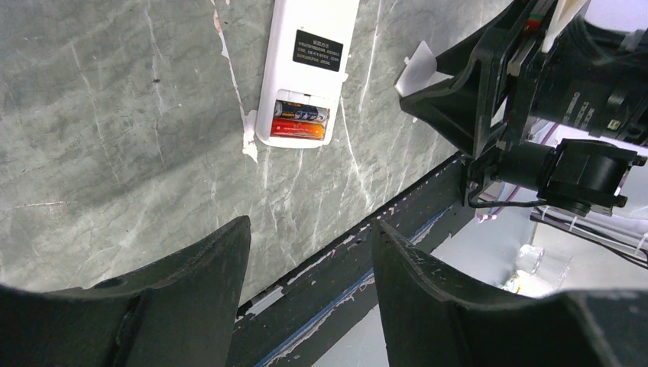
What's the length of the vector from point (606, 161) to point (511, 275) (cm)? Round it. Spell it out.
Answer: fifty-two centimetres
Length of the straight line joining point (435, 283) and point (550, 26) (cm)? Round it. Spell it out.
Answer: seventeen centimetres
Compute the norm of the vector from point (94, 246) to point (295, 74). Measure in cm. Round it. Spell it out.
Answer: fourteen centimetres
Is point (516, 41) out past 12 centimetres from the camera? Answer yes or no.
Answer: yes
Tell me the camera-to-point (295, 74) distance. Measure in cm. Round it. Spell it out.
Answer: nineteen centimetres
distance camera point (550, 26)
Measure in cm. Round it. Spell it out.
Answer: seventeen centimetres
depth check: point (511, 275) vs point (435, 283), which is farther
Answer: point (511, 275)
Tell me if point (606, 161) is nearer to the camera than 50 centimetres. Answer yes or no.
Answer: yes
